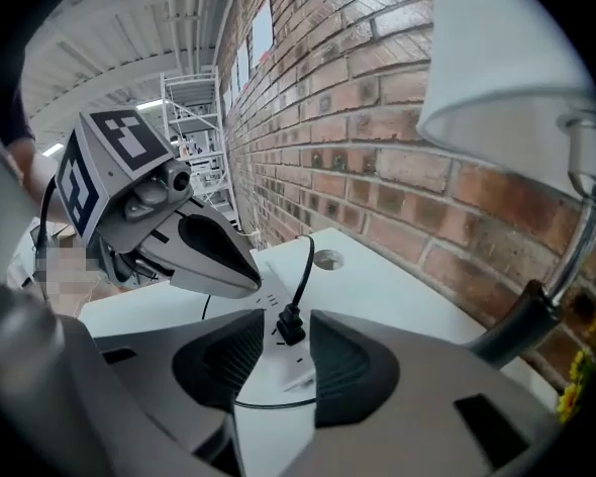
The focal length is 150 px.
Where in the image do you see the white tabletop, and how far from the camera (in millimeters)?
(392,289), 201 millimeters

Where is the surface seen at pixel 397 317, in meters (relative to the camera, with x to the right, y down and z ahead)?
(0.125, 0.100, 0.162)

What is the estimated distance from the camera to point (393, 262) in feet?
0.821

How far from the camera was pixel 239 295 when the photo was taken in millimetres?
126

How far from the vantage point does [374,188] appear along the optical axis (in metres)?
0.245

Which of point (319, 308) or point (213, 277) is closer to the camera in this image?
point (213, 277)

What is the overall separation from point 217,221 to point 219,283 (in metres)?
0.064

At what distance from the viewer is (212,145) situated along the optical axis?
5.405 feet

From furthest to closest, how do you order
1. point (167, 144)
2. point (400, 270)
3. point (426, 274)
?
1. point (400, 270)
2. point (426, 274)
3. point (167, 144)

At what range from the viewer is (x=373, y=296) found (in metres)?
0.195

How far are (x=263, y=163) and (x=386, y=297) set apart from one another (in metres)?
0.690

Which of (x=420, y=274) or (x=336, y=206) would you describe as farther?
(x=336, y=206)

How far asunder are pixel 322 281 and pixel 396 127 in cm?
25.6

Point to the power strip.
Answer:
(269, 355)

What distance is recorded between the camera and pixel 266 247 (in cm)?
101.5

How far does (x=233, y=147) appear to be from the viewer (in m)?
1.124

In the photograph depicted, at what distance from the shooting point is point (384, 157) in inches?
8.19

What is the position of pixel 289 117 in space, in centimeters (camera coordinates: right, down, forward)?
(-2.2, -35.4, 37.3)

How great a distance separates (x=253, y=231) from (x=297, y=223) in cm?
80.9
